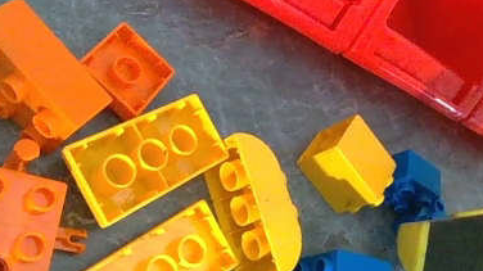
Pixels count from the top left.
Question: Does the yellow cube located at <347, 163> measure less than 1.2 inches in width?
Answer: No.

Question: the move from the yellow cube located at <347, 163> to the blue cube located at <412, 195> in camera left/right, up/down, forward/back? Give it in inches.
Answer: 1.7 to the right / 0.9 down / 1.6 forward

